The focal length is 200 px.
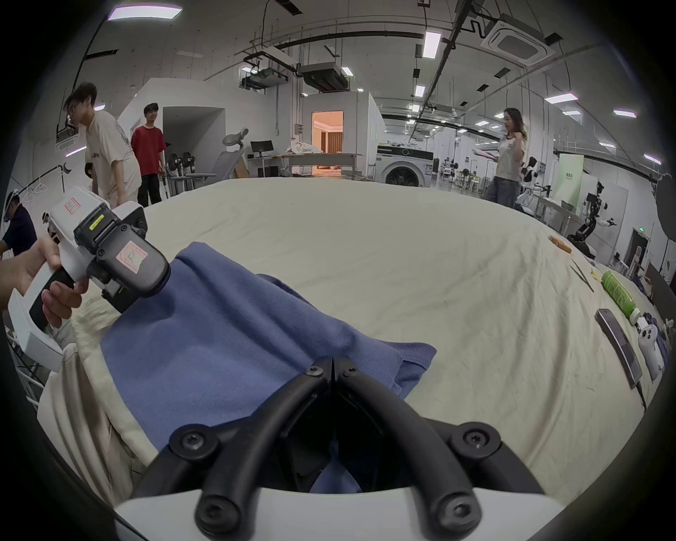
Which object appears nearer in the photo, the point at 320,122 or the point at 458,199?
the point at 458,199

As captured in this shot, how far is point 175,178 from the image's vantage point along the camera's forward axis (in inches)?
51.45

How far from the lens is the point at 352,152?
237.38 inches

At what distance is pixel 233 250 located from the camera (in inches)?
11.14

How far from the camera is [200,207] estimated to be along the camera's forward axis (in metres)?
0.530

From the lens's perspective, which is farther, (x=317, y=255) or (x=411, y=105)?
(x=411, y=105)

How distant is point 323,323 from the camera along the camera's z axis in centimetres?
12.1

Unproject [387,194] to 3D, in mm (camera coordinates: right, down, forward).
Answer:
(175, -273, 664)

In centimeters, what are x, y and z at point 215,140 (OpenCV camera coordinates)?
(-343.2, -365.3, 414.1)

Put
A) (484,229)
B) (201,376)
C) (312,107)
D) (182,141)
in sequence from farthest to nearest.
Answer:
(312,107) → (182,141) → (484,229) → (201,376)

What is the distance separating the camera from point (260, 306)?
0.125 meters

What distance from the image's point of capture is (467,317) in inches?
6.79

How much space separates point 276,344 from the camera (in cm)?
11.5

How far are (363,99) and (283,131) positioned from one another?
113.18 inches

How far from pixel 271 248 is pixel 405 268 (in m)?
0.194

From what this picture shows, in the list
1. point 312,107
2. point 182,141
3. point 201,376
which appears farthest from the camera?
point 312,107

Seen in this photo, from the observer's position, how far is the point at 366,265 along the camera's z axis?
0.251m

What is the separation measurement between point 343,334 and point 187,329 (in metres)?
0.111

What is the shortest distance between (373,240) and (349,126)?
280.14 inches

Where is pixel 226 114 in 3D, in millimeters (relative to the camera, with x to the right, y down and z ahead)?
(-3014, -4236, 3749)

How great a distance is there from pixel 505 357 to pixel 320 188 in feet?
2.421

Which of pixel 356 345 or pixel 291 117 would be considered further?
pixel 291 117

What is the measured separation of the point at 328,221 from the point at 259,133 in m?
6.857
